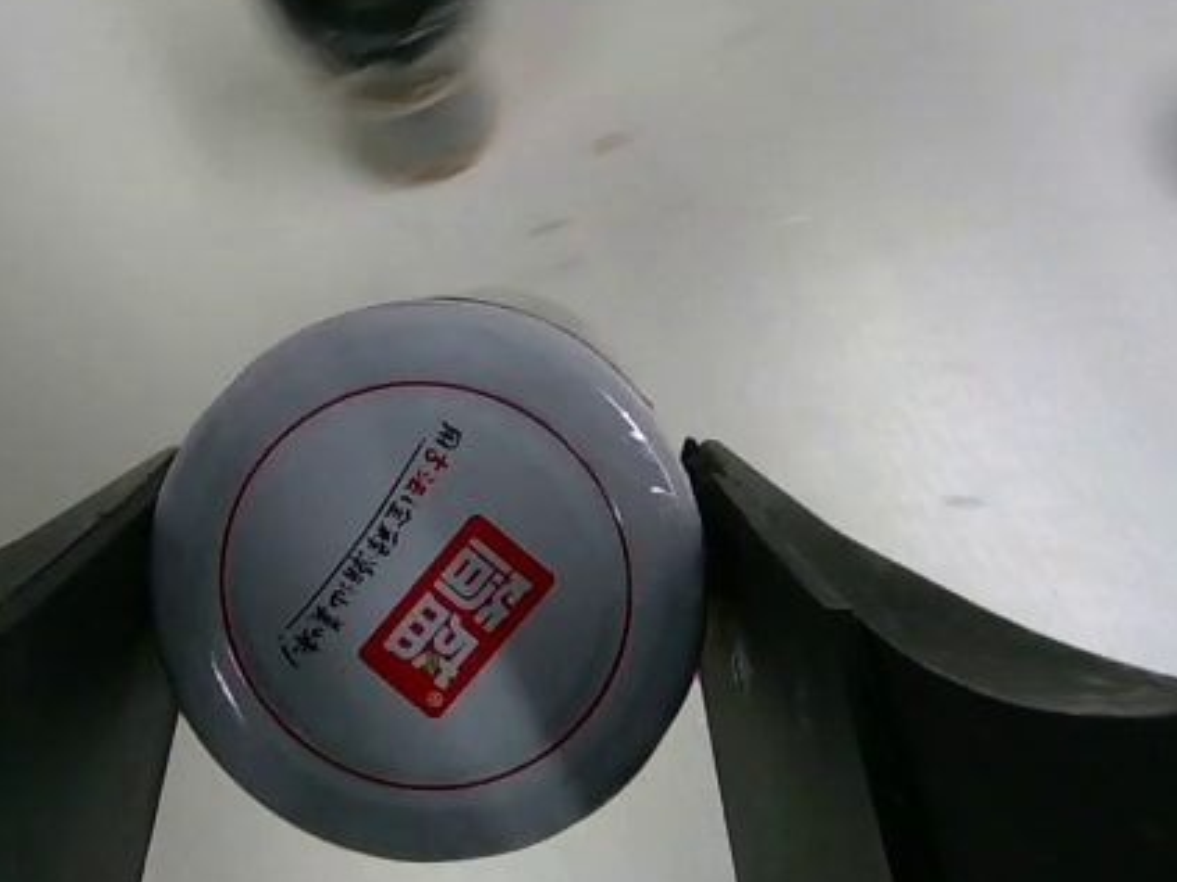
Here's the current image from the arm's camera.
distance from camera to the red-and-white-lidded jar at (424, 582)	0.109 metres
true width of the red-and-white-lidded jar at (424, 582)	0.056 metres
